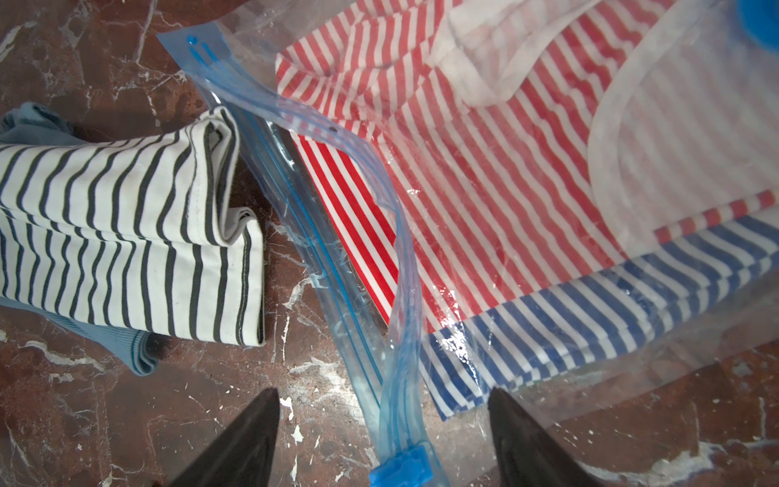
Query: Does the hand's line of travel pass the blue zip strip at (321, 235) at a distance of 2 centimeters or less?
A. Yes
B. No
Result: B
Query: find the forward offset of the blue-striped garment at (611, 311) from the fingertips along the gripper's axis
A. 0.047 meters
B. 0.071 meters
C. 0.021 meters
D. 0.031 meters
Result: A
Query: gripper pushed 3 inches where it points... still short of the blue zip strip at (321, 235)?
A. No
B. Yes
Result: B
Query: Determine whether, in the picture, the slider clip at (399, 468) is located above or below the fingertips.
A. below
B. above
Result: A
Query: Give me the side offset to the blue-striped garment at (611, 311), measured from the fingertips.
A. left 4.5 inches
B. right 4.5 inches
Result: B
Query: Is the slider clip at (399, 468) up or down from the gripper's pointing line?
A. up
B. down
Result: B
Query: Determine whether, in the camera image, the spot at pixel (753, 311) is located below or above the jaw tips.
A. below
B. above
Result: B
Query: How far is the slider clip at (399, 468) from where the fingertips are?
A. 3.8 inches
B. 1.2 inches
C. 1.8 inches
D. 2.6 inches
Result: D
